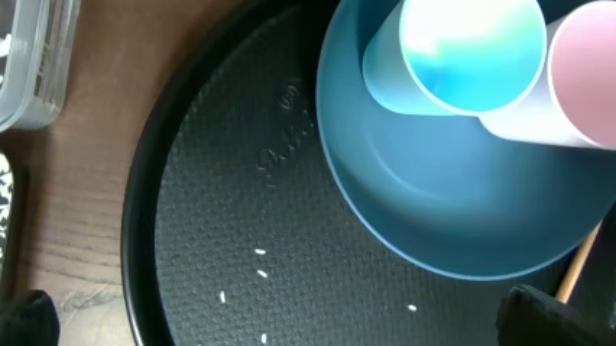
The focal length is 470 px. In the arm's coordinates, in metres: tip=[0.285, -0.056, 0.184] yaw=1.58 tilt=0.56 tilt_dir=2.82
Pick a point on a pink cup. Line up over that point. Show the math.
Pink cup: at (596, 104)
Spot straight below the gripper: (214, 223)
Offset right in the picture ≈ 0.183 m
Offset up in the picture ≈ 0.064 m
Picture right, in the arm's axes = (cos(yaw), sin(yaw)) = (cos(1.58), sin(1.58)) = (-0.009, 1.000)
Picture up, in the arm's axes = (-sin(yaw), cos(yaw)) = (-1.000, -0.009)
Move = offset right × picture right + offset up × picture up = 0.183 × (-0.009, 1.000) + 0.064 × (-1.000, -0.009) = (-0.066, 0.182) m
Goal = tip + move = (0.285, -0.056) + (-0.066, 0.182) = (0.219, 0.126) m
Distance to move = √((-0.066)² + 0.182²) = 0.194 m
Lined up already (within 0.02 m)? 0.194 ≥ 0.02, so no
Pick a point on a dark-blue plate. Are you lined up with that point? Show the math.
Dark-blue plate: at (480, 204)
Spot straight below the gripper: (214, 223)
Offset right in the picture ≈ 0.169 m
Offset up in the picture ≈ 0.010 m
Picture right, in the arm's axes = (cos(yaw), sin(yaw)) = (cos(1.58), sin(1.58)) = (-0.009, 1.000)
Picture up, in the arm's axes = (-sin(yaw), cos(yaw)) = (-1.000, -0.009)
Move = offset right × picture right + offset up × picture up = 0.169 × (-0.009, 1.000) + 0.010 × (-1.000, -0.009) = (-0.012, 0.169) m
Goal = tip + move = (0.285, -0.056) + (-0.012, 0.169) = (0.273, 0.113) m
Distance to move = √((-0.012)² + 0.169²) = 0.169 m
Lined up (within 0.02 m)? 0.169 ≥ 0.02, so no
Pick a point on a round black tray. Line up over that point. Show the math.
Round black tray: at (233, 194)
Spot straight below the gripper: (214, 223)
Offset right in the picture ≈ 0.011 m
Offset up in the picture ≈ 0.017 m
Picture right, in the arm's axes = (cos(yaw), sin(yaw)) = (cos(1.58), sin(1.58)) = (-0.009, 1.000)
Picture up, in the arm's axes = (-sin(yaw), cos(yaw)) = (-1.000, -0.009)
Move = offset right × picture right + offset up × picture up = 0.011 × (-0.009, 1.000) + 0.017 × (-1.000, -0.009) = (-0.017, 0.011) m
Goal = tip + move = (0.285, -0.056) + (-0.017, 0.011) = (0.268, -0.045) m
Distance to move = √((-0.017)² + 0.011²) = 0.02025 m
Lined up already (within 0.02 m)? 0.02025 ≥ 0.02, so no
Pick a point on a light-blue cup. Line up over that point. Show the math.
Light-blue cup: at (454, 57)
Spot straight below the gripper: (214, 223)
Offset right in the picture ≈ 0.129 m
Offset up in the picture ≈ 0.096 m
Picture right, in the arm's axes = (cos(yaw), sin(yaw)) = (cos(1.58), sin(1.58)) = (-0.009, 1.000)
Picture up, in the arm's axes = (-sin(yaw), cos(yaw)) = (-1.000, -0.009)
Move = offset right × picture right + offset up × picture up = 0.129 × (-0.009, 1.000) + 0.096 × (-1.000, -0.009) = (-0.097, 0.128) m
Goal = tip + move = (0.285, -0.056) + (-0.097, 0.128) = (0.188, 0.072) m
Distance to move = √((-0.097)² + 0.128²) = 0.161 m
Lined up already (within 0.02 m)? 0.161 ≥ 0.02, so no
